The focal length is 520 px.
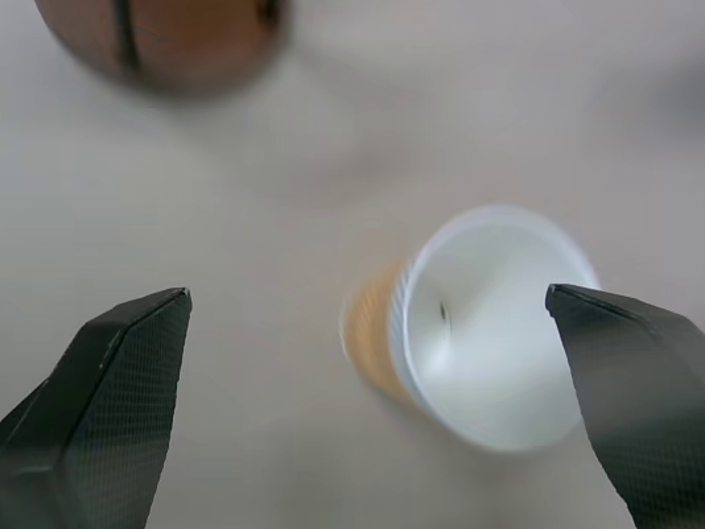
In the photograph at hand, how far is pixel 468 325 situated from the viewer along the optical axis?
0.226 metres

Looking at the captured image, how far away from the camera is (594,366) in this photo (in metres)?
0.089

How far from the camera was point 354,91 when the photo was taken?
24.6 centimetres

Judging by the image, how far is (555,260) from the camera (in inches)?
6.77

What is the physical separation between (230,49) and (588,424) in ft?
0.656

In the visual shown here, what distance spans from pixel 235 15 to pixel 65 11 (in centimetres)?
6.8

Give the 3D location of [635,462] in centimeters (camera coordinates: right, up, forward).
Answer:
(4.1, -2.8, 7.7)

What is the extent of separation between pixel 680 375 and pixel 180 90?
0.670 feet

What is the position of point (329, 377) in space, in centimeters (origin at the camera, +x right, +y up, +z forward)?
(-1.0, -4.9, 22.6)

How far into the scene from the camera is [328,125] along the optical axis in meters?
0.240

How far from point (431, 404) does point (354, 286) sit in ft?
0.298

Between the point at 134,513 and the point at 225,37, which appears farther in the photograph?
the point at 225,37

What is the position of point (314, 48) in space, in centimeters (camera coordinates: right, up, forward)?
(-1.8, 10.1, 24.0)

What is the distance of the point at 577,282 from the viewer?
16.9cm

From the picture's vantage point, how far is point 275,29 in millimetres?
230

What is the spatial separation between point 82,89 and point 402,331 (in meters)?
0.159

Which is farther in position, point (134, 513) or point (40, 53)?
point (40, 53)

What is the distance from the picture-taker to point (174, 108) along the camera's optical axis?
0.704 feet

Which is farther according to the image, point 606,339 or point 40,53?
point 40,53

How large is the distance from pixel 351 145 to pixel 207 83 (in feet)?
0.229

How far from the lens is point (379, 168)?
0.809ft
